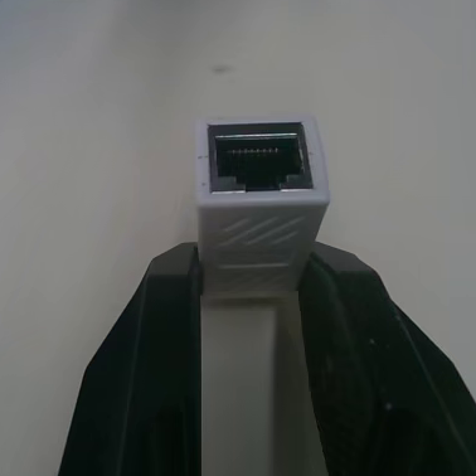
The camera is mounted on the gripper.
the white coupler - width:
20 mm
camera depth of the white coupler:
78 mm
